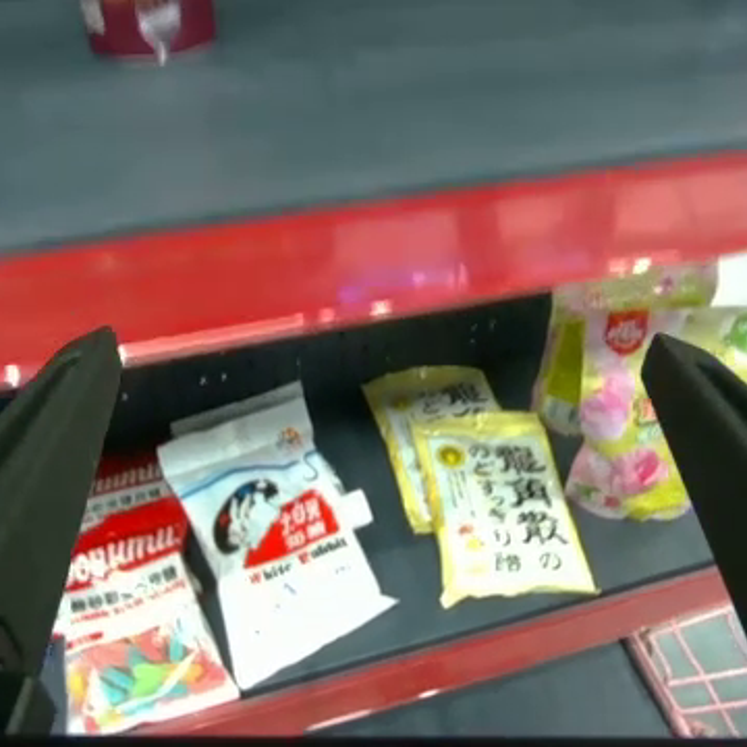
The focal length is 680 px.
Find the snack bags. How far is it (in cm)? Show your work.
Pixel: (505, 499)
Edge pixels: (432, 518), (562, 495)
Apparent span = √((562 − 432)² + (518 − 495)²) = 132 px
True span ≈ 12.5 cm
Depth = focal length × true span ÷ apparent span = 680 × 12.5 ÷ 132 = 64.4 cm
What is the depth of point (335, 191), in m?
0.233
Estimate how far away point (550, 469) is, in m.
0.644
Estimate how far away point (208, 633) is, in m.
0.536
